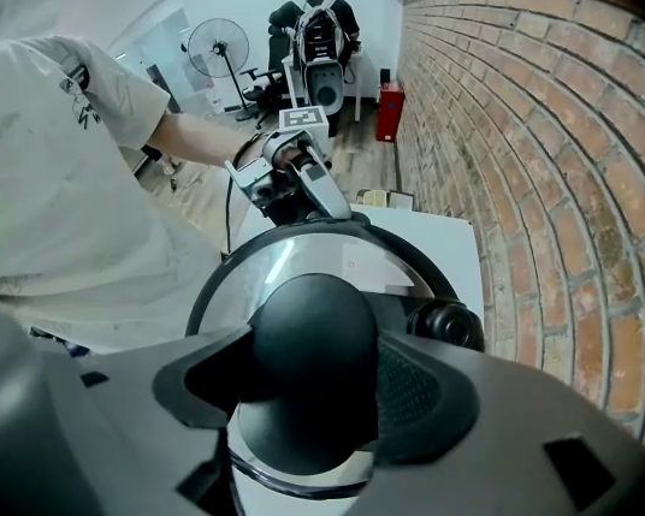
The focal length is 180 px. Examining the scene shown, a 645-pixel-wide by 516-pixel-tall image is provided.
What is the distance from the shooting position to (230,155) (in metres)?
0.24

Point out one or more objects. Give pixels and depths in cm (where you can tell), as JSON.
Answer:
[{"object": "seated person", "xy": [318, 25]}, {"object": "fan", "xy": [216, 48]}, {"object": "black lid knob", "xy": [313, 349], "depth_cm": 9.5}]

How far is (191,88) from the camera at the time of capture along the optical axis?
1.79 metres

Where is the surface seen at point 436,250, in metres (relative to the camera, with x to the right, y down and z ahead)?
(0.259, -0.013, 0.382)

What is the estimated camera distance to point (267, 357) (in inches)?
3.77

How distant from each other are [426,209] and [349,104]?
2.18 metres

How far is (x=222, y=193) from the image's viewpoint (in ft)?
4.93

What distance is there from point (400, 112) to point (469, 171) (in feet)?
4.37

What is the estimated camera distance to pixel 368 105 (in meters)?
1.91

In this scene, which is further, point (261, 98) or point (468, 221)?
point (261, 98)

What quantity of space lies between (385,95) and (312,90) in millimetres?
630

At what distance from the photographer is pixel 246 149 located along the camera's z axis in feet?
0.76

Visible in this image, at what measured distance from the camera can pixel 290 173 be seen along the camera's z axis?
20.4 cm

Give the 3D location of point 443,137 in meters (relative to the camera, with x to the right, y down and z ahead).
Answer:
(0.501, -0.477, 0.579)

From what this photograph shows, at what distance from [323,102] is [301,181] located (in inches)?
63.85

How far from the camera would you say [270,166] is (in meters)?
0.20

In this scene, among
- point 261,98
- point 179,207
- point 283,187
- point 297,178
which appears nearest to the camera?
point 297,178

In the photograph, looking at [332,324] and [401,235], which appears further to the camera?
[401,235]
